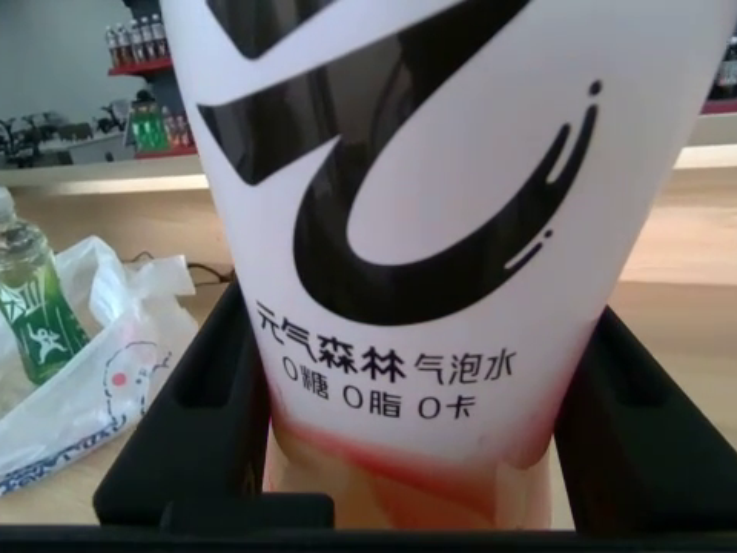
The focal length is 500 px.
- camera to the surface at (215, 257) distance pls
Reply in plain English.
- It's roughly 82.5 cm from the lens.
- Please tell me whether the surface at (736, 221) or the surface at (570, 301) is farther from the camera. Reply in plain English.
- The surface at (736, 221) sits farther back.
- Report the depth value at the surface at (403, 354). Reply in plain English.
- About 6.8 cm.
- Between the surface at (149, 241) and the surface at (54, 94), what's the distance? Reply in plain English.
- About 407.2 cm apart.
- Camera-to-surface at (149, 241) range? Reply in plain English.
- The camera is 87.2 cm from the surface at (149, 241).
- Where along the depth axis is the surface at (54, 94), counting from the camera? Reply in plain English.
- Roughly 403.3 cm from the viewpoint.
- How far into the scene is the surface at (46, 48), counting from the camera? Reply in plain English.
- Around 385.8 cm.
